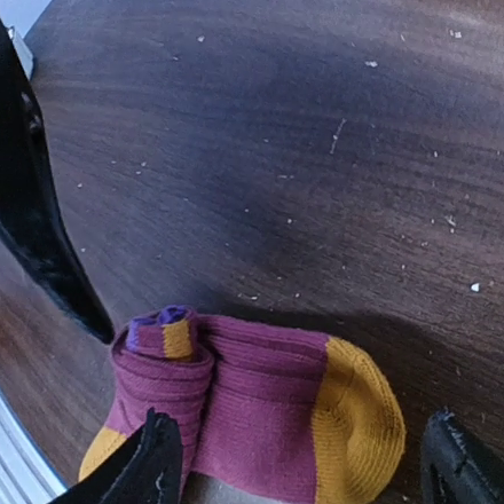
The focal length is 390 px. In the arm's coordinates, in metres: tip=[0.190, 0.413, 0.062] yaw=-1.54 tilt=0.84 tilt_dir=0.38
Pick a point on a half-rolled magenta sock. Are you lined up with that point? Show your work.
Half-rolled magenta sock: pixel (285, 412)
Where the gripper would land if it went straight down: (339, 416)
Error right in the image ≈ -0.020 m
Error up in the image ≈ 0.001 m
Image right, in the arm's axes = (cos(yaw), sin(yaw)) = (cos(-1.54), sin(-1.54)) = (0.031, -1.000)
Image up, in the arm's axes = (-sin(yaw), cos(yaw)) = (1.000, 0.031)
Move = error right * image right + error up * image up = -0.020 * (0.031, -1.000) + 0.001 * (1.000, 0.031) = (0.000, 0.020) m
Target = tip + move = (0.190, 0.413) + (0.000, 0.020) = (0.190, 0.433) m
Length of the move = sqrt(0.000^2 + 0.020^2) = 0.02000 m
Lined up (within 0.02 m)? 0.02000 >= 0.02, so no
